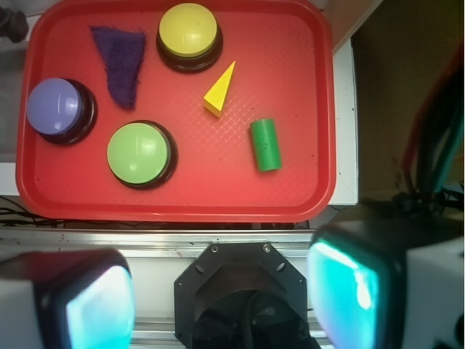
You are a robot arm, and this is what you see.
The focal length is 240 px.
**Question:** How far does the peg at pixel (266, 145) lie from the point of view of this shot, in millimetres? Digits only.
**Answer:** 283

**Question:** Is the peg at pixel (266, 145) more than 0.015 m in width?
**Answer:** Yes

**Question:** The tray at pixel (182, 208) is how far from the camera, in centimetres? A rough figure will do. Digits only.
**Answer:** 30

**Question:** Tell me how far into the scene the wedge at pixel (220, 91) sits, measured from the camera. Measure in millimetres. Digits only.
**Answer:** 279

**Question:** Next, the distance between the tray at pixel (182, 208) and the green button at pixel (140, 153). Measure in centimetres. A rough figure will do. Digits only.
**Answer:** 8

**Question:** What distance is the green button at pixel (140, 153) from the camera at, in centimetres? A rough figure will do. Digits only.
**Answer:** 27

